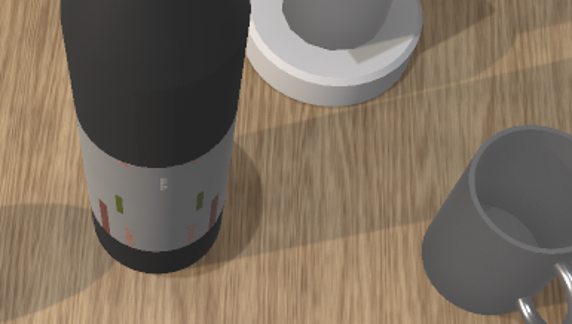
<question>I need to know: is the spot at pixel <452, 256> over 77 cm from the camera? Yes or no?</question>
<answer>no</answer>
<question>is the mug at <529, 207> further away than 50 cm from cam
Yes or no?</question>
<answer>yes</answer>
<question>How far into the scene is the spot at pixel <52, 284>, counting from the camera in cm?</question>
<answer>61</answer>
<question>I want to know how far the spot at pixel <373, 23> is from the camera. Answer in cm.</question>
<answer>67</answer>
